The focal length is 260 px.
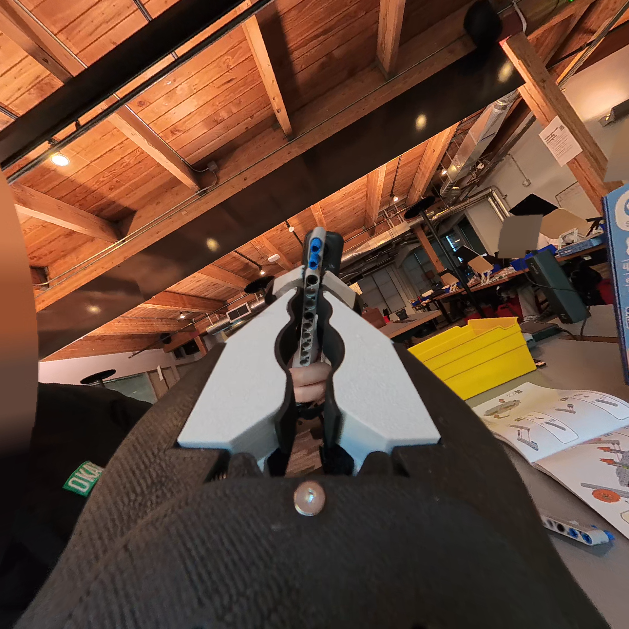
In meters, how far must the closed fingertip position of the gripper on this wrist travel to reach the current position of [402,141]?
3.438

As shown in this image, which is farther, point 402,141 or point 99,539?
point 402,141

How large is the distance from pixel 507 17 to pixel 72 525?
466.5 centimetres

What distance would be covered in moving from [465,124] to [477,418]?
6555mm

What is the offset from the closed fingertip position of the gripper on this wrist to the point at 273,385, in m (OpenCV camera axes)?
(-0.011, 0.034, -0.074)

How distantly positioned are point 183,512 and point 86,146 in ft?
11.432

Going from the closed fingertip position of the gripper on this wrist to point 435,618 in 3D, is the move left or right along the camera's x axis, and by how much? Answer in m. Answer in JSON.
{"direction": "right", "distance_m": 0.019}

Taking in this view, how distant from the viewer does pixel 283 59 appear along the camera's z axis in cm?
247.1

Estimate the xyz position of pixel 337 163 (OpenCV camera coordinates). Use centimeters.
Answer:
(26.5, -170.8, 298.7)

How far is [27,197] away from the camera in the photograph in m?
2.438

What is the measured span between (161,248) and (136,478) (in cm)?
389.6

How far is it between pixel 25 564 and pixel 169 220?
373.5 cm

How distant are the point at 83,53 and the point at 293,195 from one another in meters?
1.896

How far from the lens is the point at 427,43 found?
2.857m

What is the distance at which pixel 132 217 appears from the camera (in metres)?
3.378

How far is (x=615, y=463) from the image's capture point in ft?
0.760

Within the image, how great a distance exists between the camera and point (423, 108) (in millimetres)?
2850

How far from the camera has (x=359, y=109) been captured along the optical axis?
2949mm

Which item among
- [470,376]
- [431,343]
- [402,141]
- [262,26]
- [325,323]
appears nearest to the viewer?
[325,323]

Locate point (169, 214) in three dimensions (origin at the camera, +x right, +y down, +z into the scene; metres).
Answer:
(-1.805, -1.245, 3.293)

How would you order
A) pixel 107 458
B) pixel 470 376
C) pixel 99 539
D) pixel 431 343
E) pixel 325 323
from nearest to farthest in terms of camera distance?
pixel 99 539 → pixel 325 323 → pixel 107 458 → pixel 470 376 → pixel 431 343

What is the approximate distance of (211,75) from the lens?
2.314 meters

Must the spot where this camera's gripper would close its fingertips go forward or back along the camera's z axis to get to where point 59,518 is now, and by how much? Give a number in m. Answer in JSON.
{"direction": "forward", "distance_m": 0.090}

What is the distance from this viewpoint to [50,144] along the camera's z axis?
2.131 metres

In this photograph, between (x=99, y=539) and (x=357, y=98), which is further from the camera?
(x=357, y=98)

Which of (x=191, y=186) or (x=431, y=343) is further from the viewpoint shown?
(x=191, y=186)

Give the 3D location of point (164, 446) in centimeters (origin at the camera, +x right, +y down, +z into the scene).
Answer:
(-3.6, 3.2, 6.3)
